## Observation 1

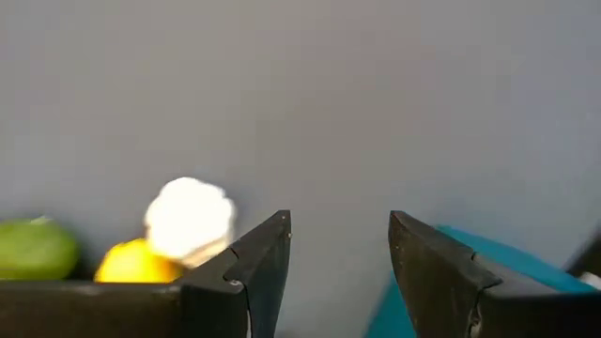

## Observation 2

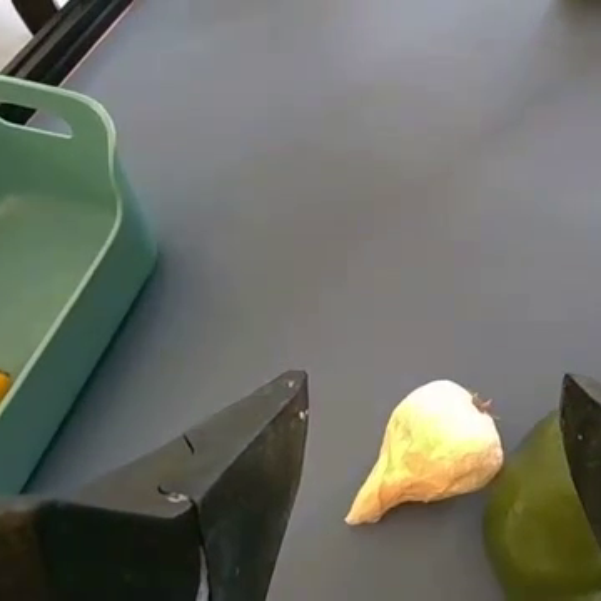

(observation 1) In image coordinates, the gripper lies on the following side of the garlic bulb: right.
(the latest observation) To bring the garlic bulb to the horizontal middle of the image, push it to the left.
